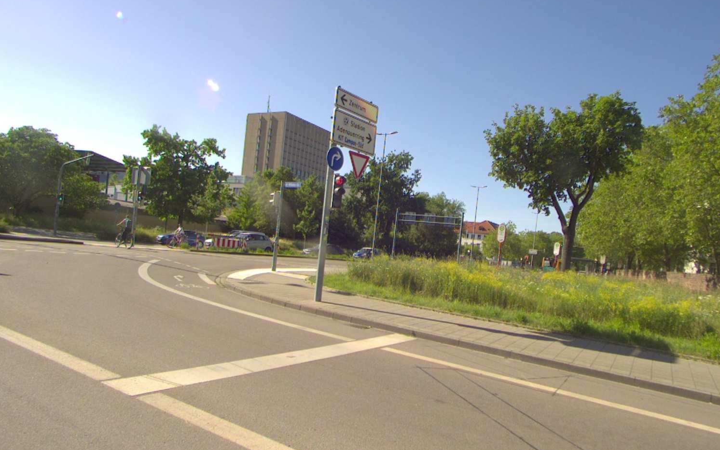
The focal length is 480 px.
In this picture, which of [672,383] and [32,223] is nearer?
[672,383]

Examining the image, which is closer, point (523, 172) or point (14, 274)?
point (14, 274)

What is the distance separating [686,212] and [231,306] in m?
36.0

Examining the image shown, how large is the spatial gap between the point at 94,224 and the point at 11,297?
42.9m

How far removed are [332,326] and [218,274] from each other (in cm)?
849

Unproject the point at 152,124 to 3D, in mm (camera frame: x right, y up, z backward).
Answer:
(-21965, 10136, -51840)

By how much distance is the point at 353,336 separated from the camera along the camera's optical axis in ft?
28.4

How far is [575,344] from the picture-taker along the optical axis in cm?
969

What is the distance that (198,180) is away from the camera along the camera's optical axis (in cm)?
5490

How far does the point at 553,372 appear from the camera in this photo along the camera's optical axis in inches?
302

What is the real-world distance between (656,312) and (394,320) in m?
6.57

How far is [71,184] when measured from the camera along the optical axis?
40.9 m

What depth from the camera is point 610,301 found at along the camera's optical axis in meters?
11.9

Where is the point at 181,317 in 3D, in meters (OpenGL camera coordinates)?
(-3.20, -1.61, -8.56)

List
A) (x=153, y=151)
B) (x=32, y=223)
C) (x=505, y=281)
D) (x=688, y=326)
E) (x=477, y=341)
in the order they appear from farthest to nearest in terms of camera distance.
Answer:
(x=153, y=151) → (x=32, y=223) → (x=505, y=281) → (x=688, y=326) → (x=477, y=341)

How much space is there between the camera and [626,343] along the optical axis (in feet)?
33.1

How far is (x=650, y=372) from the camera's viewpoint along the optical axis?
7.89 meters

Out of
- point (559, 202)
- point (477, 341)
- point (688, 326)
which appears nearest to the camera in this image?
point (477, 341)

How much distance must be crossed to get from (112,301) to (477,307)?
882 centimetres

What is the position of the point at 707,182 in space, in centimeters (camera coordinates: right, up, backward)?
(2333, 272, -3158)

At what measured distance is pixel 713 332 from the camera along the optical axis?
35.5ft

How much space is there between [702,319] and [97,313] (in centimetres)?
1300

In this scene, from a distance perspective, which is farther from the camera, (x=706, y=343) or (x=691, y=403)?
(x=706, y=343)
